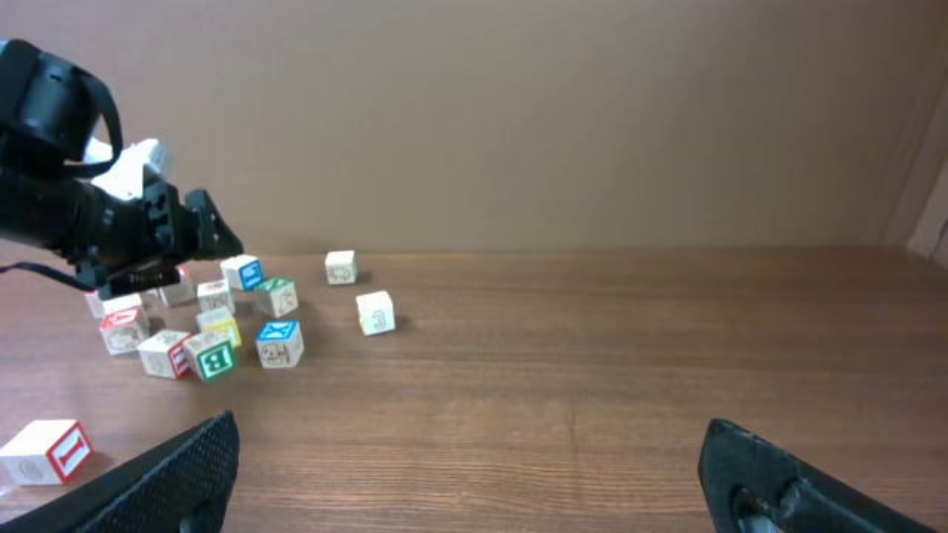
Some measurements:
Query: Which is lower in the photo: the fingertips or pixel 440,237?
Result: The fingertips are lower in the photo.
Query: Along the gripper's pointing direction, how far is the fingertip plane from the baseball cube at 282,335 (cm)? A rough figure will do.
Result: The baseball cube at 282,335 is 28 centimeters ahead.
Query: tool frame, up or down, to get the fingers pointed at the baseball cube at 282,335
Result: Move down.
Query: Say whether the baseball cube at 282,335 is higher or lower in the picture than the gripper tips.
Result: In the picture, the baseball cube at 282,335 appears higher than the gripper tips.
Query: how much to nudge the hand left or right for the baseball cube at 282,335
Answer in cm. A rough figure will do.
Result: Around 16 centimeters left.
